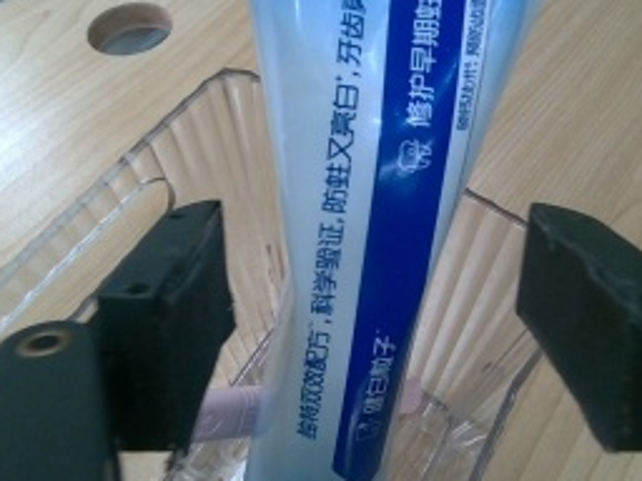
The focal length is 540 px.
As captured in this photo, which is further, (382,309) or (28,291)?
(28,291)

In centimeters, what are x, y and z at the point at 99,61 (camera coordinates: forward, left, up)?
(30.4, 12.2, 9.9)

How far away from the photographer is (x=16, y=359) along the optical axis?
6.9cm

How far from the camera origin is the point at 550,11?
320 millimetres

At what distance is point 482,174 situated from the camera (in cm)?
25.4

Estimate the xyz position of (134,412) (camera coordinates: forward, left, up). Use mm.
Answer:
(77, 26, -24)

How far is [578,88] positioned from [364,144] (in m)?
0.25

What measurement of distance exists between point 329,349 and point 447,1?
0.06 m

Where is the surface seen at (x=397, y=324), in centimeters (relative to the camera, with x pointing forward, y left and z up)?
(8.6, -1.2, -1.3)

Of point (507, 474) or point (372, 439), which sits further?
point (507, 474)

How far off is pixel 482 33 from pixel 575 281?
0.131 ft

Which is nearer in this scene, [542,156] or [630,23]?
[542,156]

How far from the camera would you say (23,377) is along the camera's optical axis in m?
0.07

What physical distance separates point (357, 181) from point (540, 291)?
40mm

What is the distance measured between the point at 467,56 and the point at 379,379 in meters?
0.05

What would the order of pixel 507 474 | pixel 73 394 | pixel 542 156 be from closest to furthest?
pixel 73 394 → pixel 507 474 → pixel 542 156

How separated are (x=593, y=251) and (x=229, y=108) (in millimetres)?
84

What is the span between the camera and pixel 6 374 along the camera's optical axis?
0.07 m

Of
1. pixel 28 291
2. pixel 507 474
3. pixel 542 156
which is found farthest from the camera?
pixel 542 156

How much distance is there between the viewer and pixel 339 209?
3.22 inches

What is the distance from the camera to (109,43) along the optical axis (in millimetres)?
328

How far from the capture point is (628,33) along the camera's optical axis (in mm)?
307

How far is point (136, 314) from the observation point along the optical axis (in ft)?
0.24
